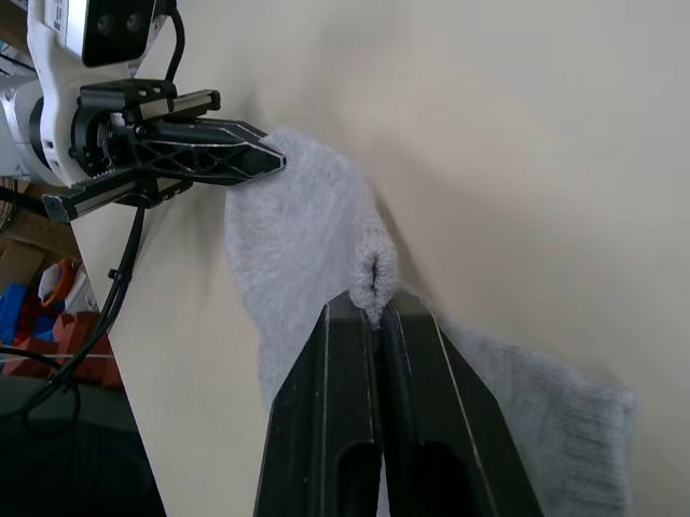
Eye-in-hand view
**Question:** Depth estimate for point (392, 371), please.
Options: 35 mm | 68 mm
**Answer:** 68 mm

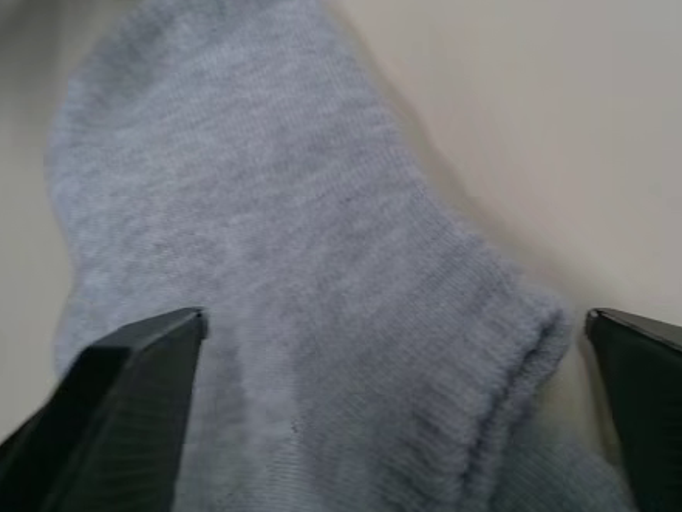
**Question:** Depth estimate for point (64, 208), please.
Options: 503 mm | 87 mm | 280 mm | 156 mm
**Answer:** 156 mm

